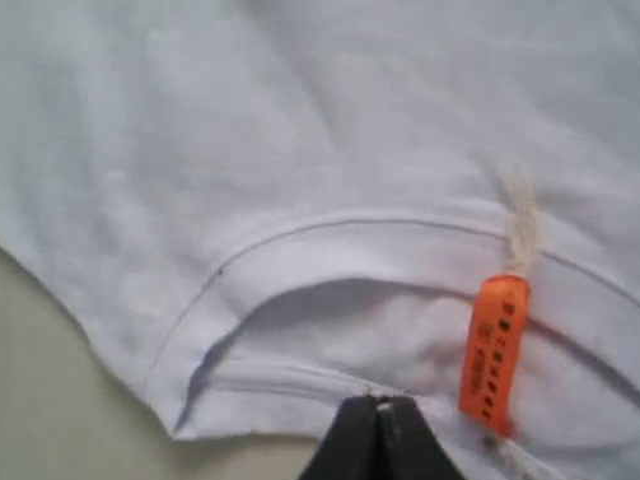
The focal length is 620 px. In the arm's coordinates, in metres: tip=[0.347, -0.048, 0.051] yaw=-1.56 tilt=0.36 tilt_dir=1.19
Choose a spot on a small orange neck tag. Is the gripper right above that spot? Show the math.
Small orange neck tag: at (501, 304)
Spot straight below the gripper: (453, 336)
Offset right in the picture: about 0.015 m
Offset up in the picture: about 0.016 m
Picture right, in the arm's axes = (cos(yaw), sin(yaw)) = (cos(-1.56), sin(-1.56)) = (0.011, -1.000)
Picture up, in the arm's axes = (-sin(yaw), cos(yaw)) = (1.000, 0.011)
Move = offset right * picture right + offset up * picture up = 0.015 * (0.011, -1.000) + 0.016 * (1.000, 0.011) = (0.016, -0.015) m
New position = tip + move = (0.347, -0.048) + (0.016, -0.015) = (0.363, -0.063) m
Distance to move = sqrt(0.016^2 + (-0.015)^2) = 0.022 m
Lined up (within 0.02 m)? 0.022 >= 0.02, so no
